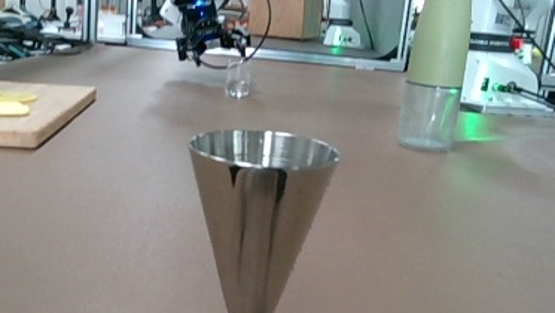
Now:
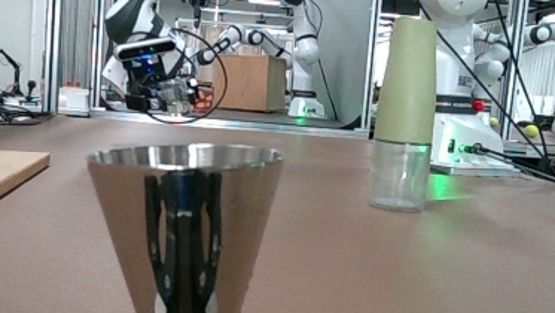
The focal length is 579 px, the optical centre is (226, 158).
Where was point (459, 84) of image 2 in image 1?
[496, 21]
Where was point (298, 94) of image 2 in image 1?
[334, 22]
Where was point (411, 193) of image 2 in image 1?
[439, 133]
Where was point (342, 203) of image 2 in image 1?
[372, 142]
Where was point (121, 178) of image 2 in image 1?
[203, 163]
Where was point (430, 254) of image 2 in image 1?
[451, 195]
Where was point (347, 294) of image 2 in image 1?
[370, 231]
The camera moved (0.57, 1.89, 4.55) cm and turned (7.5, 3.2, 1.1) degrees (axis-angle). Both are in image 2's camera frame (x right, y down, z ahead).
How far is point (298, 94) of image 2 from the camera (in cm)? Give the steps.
Match in image 1: (334, 22)
Lens distortion: small
Corrected for the turn = (334, 22) rotated by (-7.5, -3.2, -1.1) degrees = (297, 99)
Shift in y = 99 − 94 = 5 px, too small to triangulate
Depth ≈ 315.6 cm
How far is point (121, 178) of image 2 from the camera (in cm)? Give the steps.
Match in image 1: (203, 163)
Lens distortion: small
Corrected for the turn = (203, 163) rotated by (-7.5, -3.2, -1.1) degrees = (171, 240)
Shift in y = 240 − 178 = 62 px
Pixels from centre = 240 − 158 = 82 px
Depth = (focal length × move down − pixels from centre × move ahead) / shift = (579 × 1.89 − 82 × 4.55) / 62 = (1094.31 − 373.1) / 62 = 721.21 / 62 = 11.6 cm
